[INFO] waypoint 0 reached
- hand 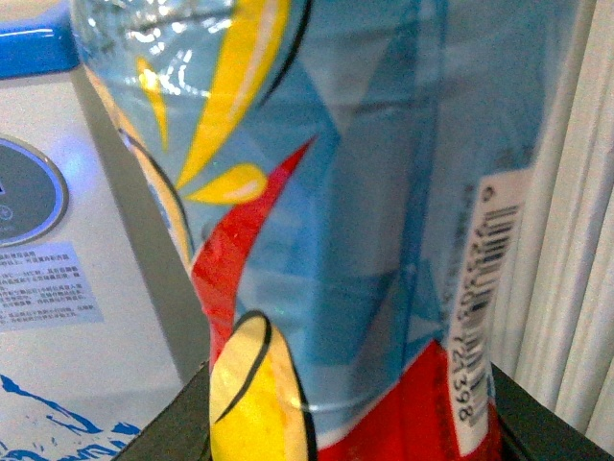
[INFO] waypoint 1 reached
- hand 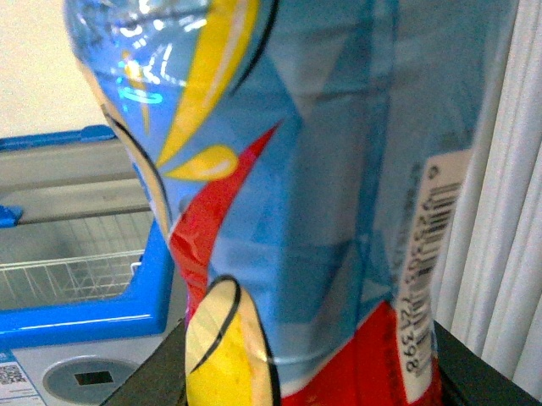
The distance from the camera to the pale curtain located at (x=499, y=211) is 36.6 centimetres.
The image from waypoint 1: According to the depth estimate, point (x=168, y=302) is 37.2 centimetres from the camera.
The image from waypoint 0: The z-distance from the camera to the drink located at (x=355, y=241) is 5.8 centimetres.
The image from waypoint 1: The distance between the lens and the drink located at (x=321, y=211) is 5.6 centimetres.
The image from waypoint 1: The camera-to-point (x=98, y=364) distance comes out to 35.9 centimetres.
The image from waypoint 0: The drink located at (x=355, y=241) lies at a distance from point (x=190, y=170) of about 2.8 centimetres.
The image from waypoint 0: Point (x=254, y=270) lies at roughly 6.1 centimetres from the camera.
